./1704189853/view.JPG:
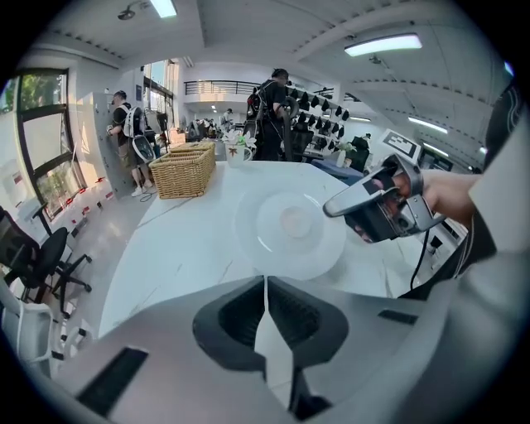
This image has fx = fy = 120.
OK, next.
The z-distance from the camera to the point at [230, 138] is 42 cm.
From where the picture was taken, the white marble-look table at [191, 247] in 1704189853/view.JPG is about 17 cm away.
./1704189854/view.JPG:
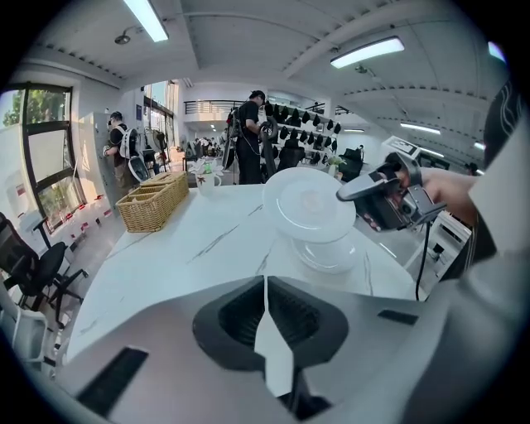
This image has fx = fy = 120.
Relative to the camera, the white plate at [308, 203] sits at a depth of 21 cm.
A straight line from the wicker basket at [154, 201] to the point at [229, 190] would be 34 cm long.
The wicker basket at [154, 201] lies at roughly 25 cm from the camera.
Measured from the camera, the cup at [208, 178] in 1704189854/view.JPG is 47 cm away.
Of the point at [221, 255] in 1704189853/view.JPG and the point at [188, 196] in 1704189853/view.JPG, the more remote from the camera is the point at [188, 196] in 1704189853/view.JPG.
